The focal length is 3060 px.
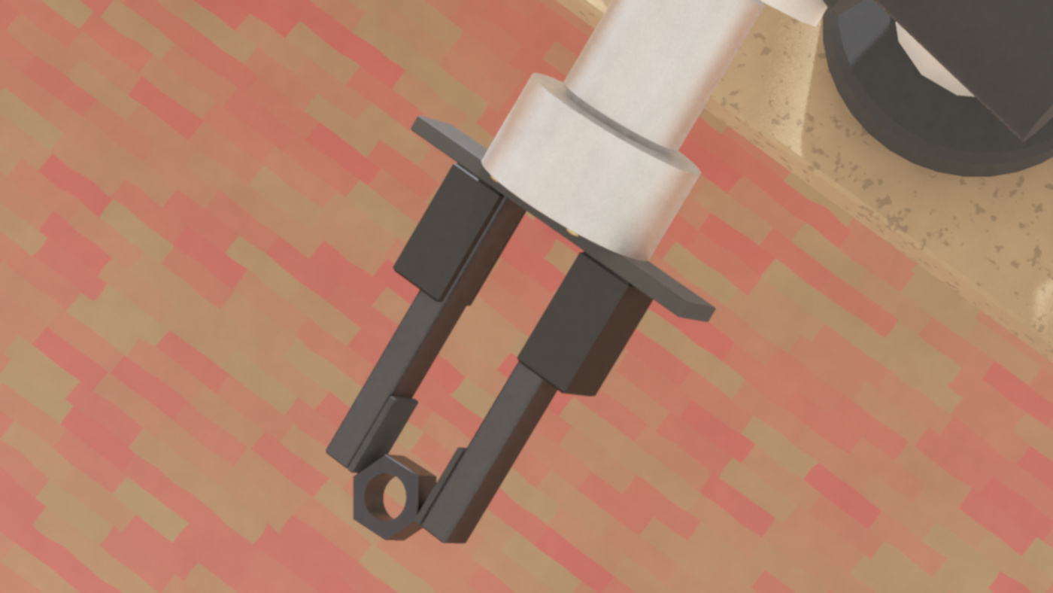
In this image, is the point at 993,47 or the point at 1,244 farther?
the point at 1,244

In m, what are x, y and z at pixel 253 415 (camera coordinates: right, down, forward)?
(-0.192, 0.083, 2.156)

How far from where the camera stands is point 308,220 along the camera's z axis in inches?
85.85

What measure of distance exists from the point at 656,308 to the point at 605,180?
116.7 cm

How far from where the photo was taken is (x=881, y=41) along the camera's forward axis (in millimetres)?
1365

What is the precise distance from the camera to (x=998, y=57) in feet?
4.102

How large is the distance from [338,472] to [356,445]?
109.4 cm

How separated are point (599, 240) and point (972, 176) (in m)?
0.416

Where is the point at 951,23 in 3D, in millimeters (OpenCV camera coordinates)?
(174, -112, 1256)

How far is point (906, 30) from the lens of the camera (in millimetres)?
1298

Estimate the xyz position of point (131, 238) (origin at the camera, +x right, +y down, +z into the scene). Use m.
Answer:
(-0.281, -0.041, 2.179)

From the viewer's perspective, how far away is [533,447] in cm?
215.1

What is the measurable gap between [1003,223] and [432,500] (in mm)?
434

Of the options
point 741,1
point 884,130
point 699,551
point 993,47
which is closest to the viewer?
point 741,1

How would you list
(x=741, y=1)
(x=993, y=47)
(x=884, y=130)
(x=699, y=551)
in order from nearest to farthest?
(x=741, y=1)
(x=993, y=47)
(x=884, y=130)
(x=699, y=551)

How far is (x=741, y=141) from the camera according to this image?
219.0 centimetres

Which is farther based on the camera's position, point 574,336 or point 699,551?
point 699,551

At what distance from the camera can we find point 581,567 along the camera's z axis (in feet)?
7.009

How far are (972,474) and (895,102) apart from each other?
0.828m

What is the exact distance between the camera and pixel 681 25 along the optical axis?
1004 mm

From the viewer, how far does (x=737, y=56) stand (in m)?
1.400

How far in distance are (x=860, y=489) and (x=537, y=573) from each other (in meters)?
0.234

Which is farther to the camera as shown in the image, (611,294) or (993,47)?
(993,47)
